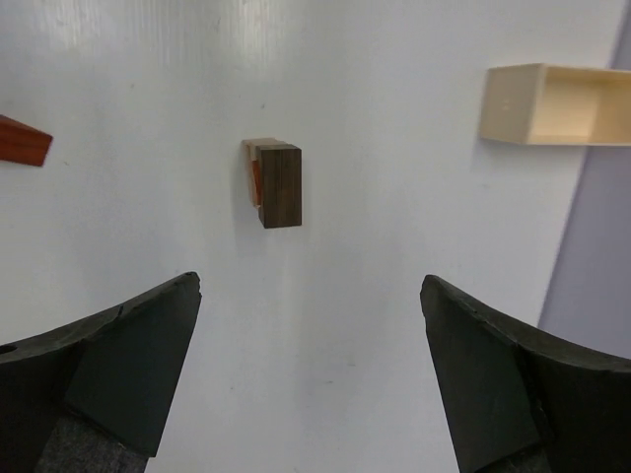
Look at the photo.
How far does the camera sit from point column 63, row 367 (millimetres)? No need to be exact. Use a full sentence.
From where the picture was taken, point column 63, row 367 is about 73 millimeters away.

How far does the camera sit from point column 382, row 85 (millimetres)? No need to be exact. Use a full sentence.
From where the picture was taken, point column 382, row 85 is about 393 millimeters away.

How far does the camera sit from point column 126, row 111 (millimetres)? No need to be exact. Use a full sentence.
From where the picture was taken, point column 126, row 111 is about 336 millimeters away.

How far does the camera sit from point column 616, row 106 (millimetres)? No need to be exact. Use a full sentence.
From where the picture was taken, point column 616, row 106 is about 446 millimeters away.

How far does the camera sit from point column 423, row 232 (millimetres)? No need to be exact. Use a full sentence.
From where the picture was taken, point column 423, row 232 is about 466 millimeters away.

